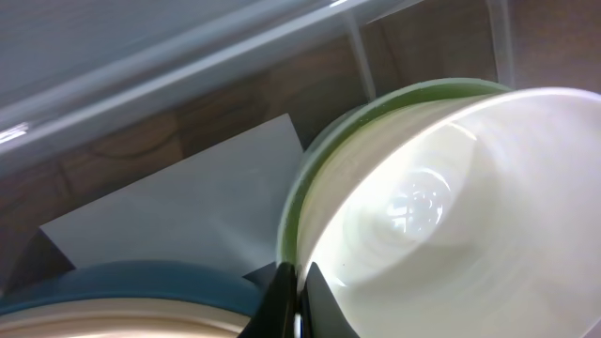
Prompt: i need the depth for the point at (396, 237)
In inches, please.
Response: 5.6 in

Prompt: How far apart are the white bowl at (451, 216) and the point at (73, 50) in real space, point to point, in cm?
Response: 17.7 cm

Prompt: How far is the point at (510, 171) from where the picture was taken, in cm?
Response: 12.8 cm

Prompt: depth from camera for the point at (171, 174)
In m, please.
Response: 0.143 m

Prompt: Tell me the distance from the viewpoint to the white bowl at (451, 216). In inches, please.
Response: 5.5 in

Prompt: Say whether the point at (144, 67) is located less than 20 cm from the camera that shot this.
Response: yes

